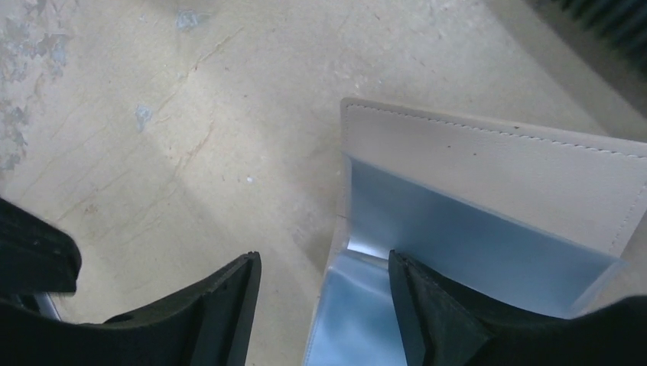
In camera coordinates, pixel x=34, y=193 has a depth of 28.2 centimetres.
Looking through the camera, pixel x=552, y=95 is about 12.8 centimetres away.
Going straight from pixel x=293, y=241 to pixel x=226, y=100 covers 9.0 centimetres.
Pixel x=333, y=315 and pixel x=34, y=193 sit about 28.2 centimetres from each other.
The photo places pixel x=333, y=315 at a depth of 16.1 centimetres.
